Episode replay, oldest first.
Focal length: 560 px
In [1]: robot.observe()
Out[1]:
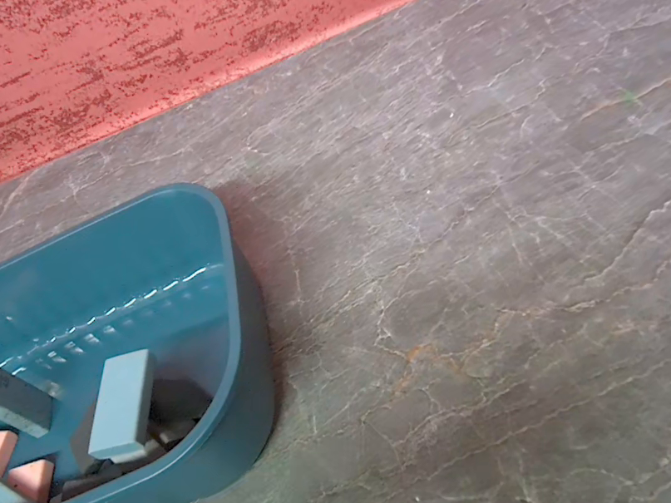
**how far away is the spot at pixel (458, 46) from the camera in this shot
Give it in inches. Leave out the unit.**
16.2

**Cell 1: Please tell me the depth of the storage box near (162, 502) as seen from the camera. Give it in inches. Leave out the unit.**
10.2

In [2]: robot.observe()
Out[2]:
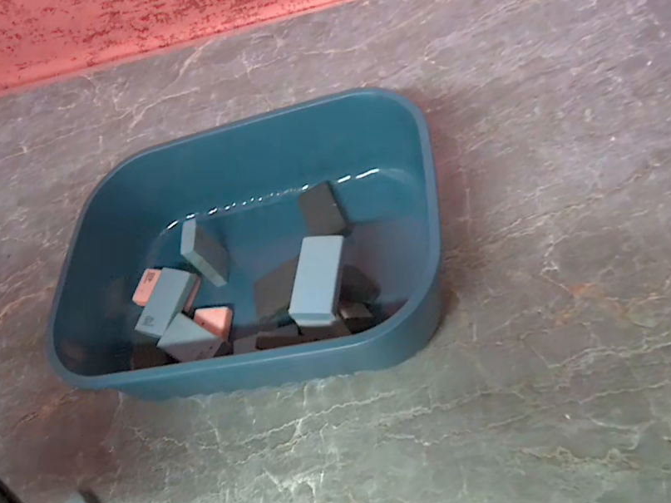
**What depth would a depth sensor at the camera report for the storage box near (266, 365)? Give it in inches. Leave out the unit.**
11.6

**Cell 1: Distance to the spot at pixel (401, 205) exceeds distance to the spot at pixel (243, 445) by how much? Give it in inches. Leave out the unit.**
3.4

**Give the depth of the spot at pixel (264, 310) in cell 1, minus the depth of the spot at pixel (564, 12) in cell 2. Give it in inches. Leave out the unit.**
-3.1

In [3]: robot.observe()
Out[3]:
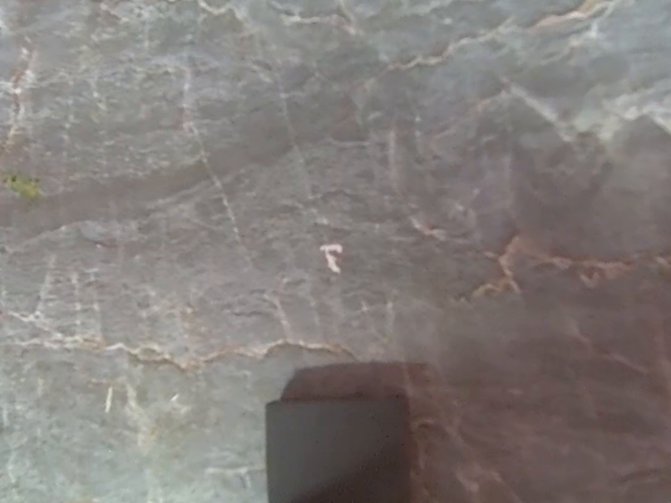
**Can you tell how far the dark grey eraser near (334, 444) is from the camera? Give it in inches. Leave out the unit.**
3.7

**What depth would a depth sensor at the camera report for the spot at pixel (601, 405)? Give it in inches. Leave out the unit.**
3.9

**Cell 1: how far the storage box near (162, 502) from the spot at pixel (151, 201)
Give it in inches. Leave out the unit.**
6.2

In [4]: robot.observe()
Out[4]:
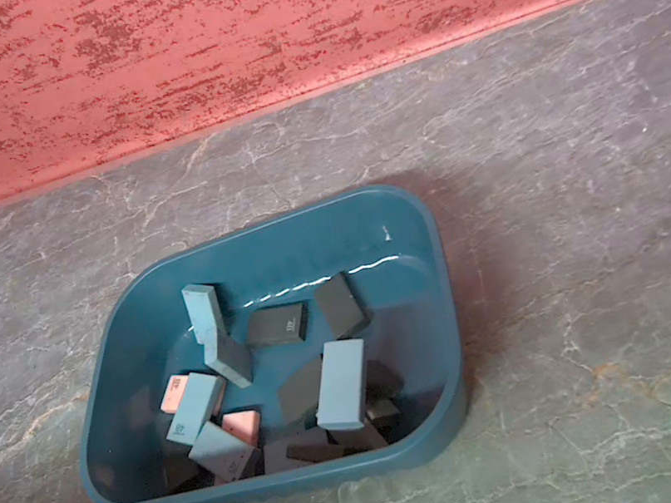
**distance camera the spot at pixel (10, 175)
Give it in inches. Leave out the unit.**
27.5

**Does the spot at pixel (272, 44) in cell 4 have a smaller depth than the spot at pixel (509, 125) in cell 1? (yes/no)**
No

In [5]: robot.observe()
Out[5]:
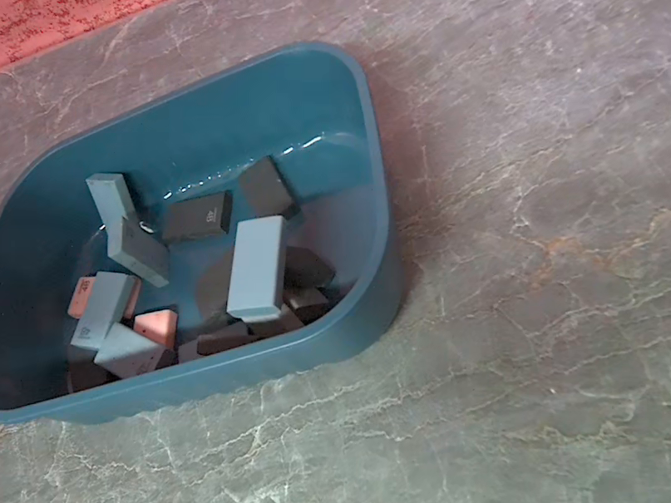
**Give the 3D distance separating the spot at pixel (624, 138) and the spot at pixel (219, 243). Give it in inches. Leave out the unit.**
9.3

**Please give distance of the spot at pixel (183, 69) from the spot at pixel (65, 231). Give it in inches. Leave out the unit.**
6.1

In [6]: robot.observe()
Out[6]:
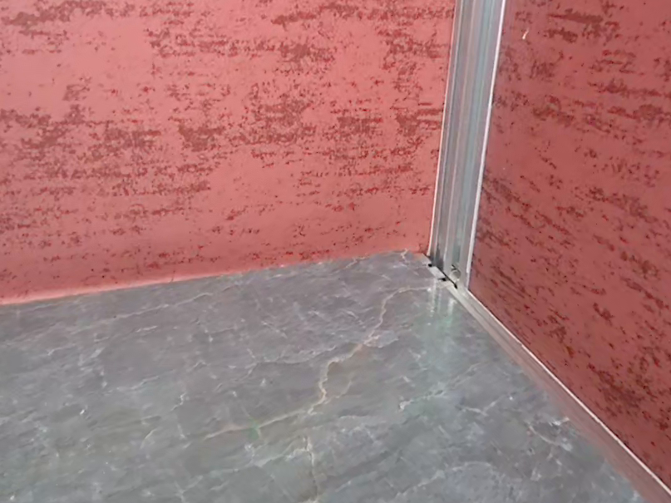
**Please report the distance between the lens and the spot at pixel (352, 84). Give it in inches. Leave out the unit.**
19.7

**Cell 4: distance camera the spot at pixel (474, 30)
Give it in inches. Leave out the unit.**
20.3

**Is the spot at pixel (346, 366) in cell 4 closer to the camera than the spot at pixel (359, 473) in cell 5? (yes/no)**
No

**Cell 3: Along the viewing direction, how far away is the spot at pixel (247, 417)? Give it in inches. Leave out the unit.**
4.2

